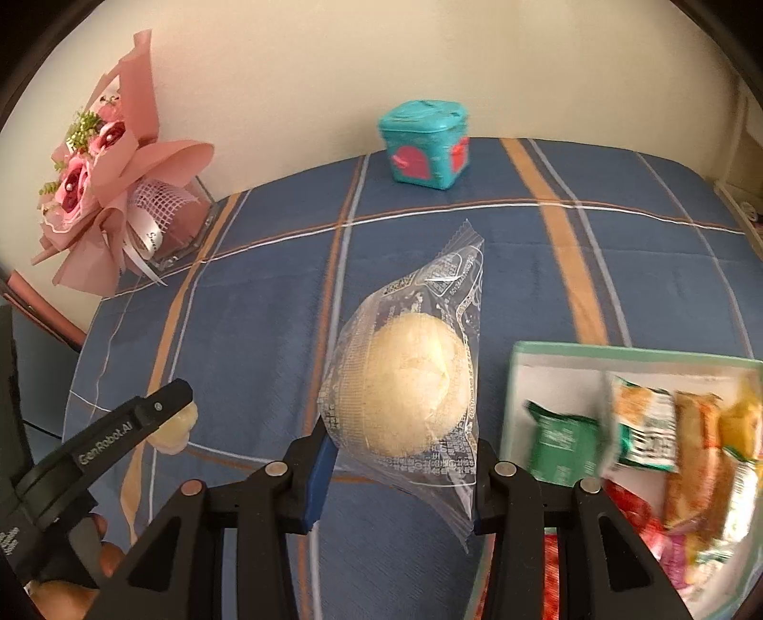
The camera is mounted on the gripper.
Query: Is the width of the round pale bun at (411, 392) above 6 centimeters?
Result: No
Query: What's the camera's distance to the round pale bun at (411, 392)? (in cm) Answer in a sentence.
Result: Relative to the camera, the round pale bun at (411, 392) sits at a depth of 9.0 centimeters.
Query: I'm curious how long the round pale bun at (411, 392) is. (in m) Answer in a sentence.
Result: The overall length of the round pale bun at (411, 392) works out to 0.051 meters.
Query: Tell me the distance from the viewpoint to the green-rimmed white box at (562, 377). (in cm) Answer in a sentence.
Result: The camera sees the green-rimmed white box at (562, 377) at a depth of 16.6 centimeters.
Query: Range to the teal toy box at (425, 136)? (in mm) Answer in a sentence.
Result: The teal toy box at (425, 136) lies at roughly 229 millimeters from the camera.
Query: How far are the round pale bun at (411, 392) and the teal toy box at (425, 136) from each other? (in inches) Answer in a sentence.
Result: A straight line from the round pale bun at (411, 392) to the teal toy box at (425, 136) would be 9.8 inches long.
